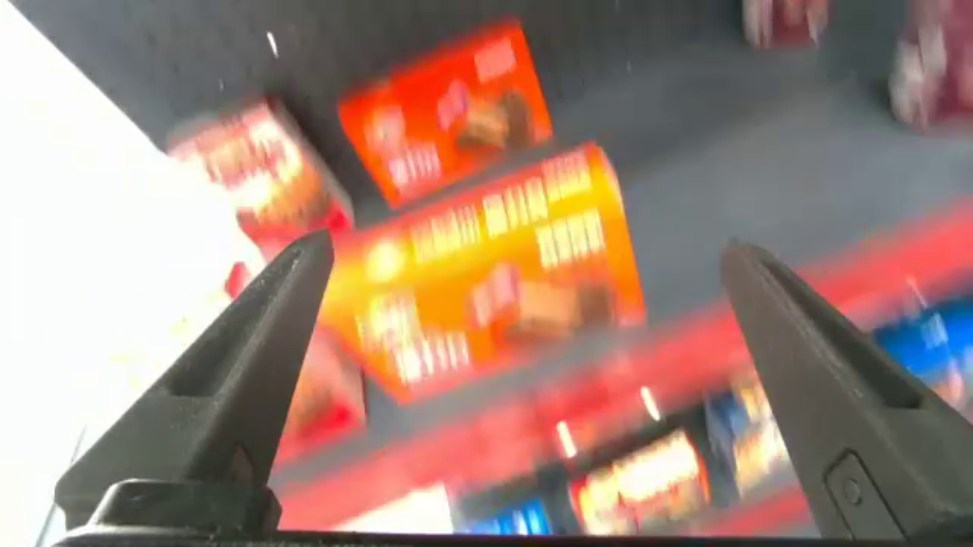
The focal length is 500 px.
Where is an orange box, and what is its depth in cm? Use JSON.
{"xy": [453, 111], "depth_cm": 42.1}
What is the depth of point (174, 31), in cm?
35.1
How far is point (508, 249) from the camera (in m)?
0.224
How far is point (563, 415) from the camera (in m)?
0.279
